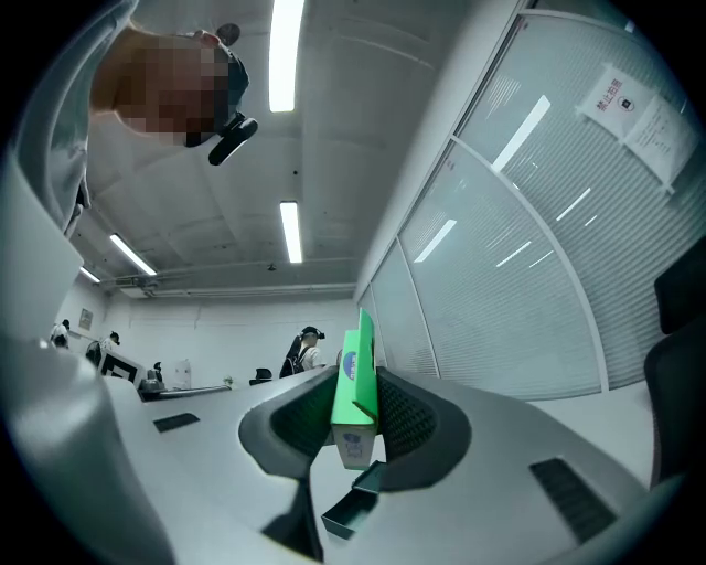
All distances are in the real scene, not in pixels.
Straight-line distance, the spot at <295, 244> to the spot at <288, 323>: 1.82 m.
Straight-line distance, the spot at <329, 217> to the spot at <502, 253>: 2.83 m.
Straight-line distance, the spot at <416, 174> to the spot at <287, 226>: 1.64 m.
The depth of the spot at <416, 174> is 1.36 m.
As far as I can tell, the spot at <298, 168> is 2.16 m from the camera.
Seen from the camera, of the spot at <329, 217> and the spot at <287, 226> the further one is the spot at <329, 217>.
